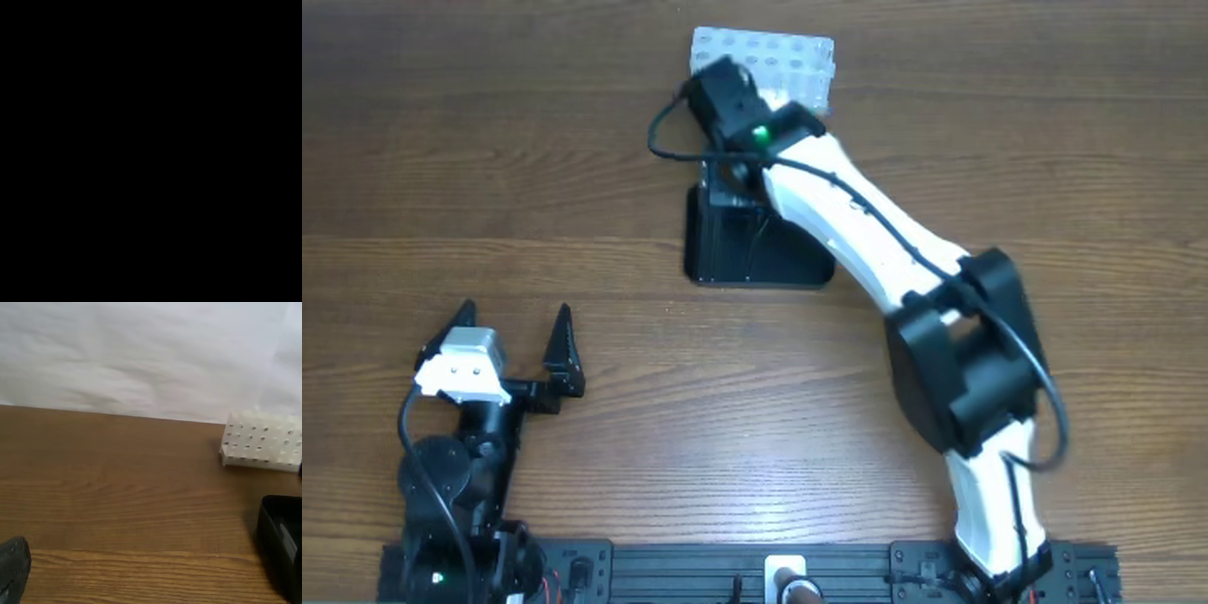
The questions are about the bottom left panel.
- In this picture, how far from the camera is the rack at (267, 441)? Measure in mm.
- Roughly 475 mm.
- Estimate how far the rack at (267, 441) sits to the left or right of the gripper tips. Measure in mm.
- 176 mm to the right.
